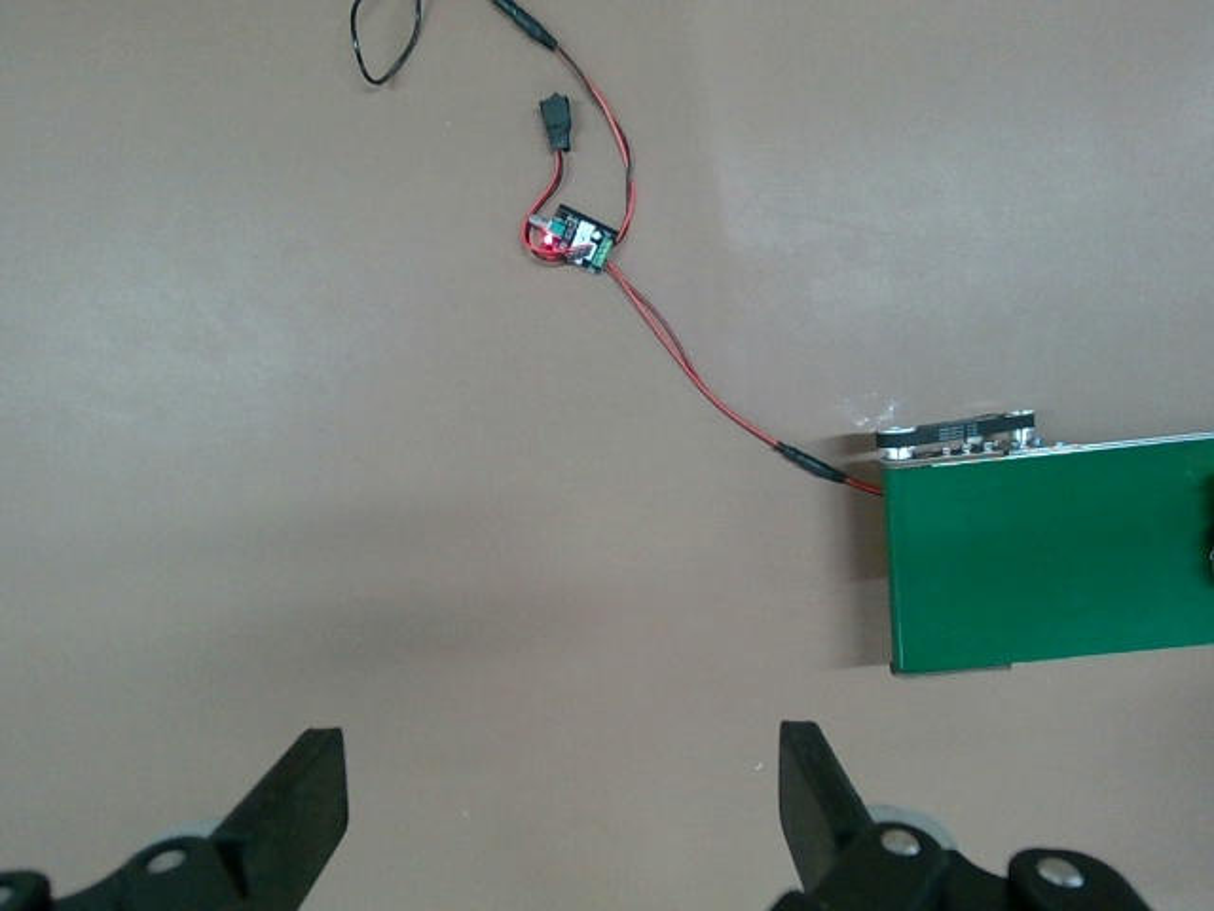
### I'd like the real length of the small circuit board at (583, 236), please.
about 2.0 in

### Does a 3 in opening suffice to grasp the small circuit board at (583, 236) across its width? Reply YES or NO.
YES

